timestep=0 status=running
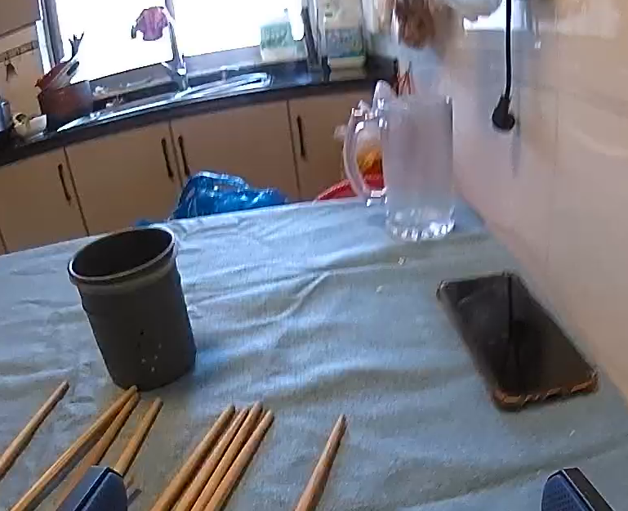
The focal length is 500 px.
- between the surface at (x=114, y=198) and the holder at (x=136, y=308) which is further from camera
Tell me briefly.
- The surface at (x=114, y=198) is deeper.
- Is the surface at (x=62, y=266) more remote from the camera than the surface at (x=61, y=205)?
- nope
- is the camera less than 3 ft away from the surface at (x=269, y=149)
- nope
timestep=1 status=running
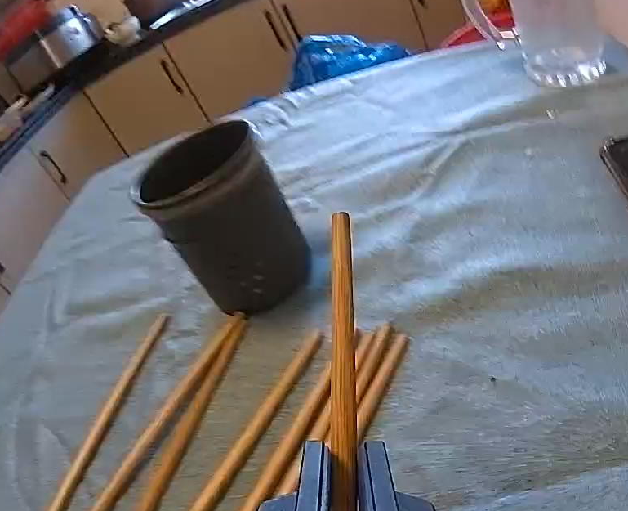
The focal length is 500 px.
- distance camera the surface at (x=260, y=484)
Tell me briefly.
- Looks like 0.7 ft.
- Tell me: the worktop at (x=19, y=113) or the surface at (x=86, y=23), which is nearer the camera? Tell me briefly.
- The worktop at (x=19, y=113), by the look of it.
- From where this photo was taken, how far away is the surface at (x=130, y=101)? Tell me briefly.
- 5.2 ft, roughly.
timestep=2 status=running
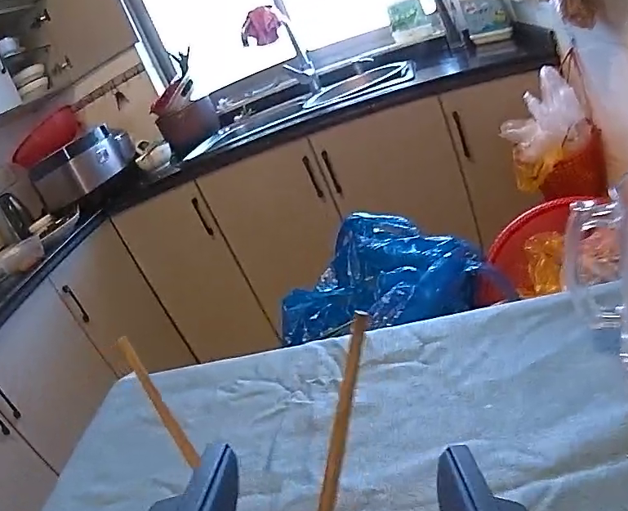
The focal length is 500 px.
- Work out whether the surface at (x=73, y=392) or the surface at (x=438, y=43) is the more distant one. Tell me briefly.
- The more distant is the surface at (x=438, y=43).
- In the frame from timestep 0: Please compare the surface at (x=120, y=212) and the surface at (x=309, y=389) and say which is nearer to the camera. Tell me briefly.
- Looks like the surface at (x=309, y=389).
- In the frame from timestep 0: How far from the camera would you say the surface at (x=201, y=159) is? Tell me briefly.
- The surface at (x=201, y=159) sits about 5.0 ft away.
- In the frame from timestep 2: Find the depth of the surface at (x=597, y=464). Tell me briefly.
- Roughly 0.9 ft from the viewpoint.
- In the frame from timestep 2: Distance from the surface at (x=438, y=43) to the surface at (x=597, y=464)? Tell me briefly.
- Roughly 5.4 ft in a straight line.
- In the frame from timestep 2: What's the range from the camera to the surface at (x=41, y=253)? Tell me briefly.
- The surface at (x=41, y=253) sits about 4.3 ft away.
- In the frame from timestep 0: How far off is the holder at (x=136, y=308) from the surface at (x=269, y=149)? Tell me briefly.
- ~4.1 ft
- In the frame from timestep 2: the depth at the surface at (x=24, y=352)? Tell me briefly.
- 3.7 ft or so.
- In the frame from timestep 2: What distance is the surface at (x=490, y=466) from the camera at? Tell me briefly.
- About 1.1 ft from the camera.
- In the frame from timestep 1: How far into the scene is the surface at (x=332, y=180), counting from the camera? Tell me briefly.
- I'd say 1.3 ft.
